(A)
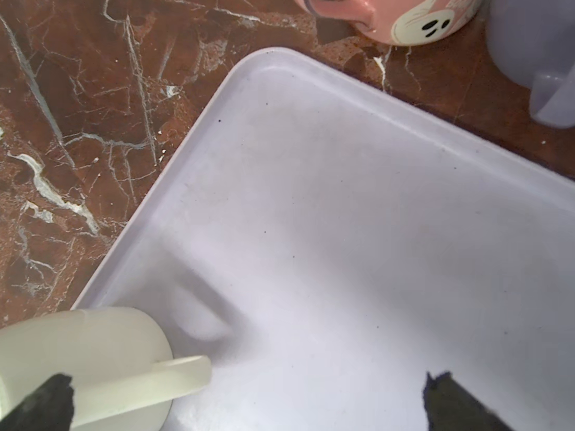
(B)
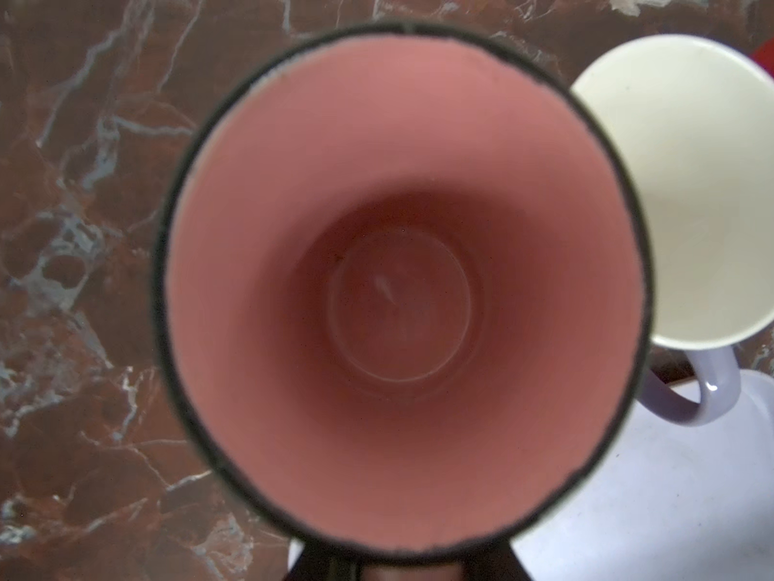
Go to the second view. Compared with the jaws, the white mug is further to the right in the image.
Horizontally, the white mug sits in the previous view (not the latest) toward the left.
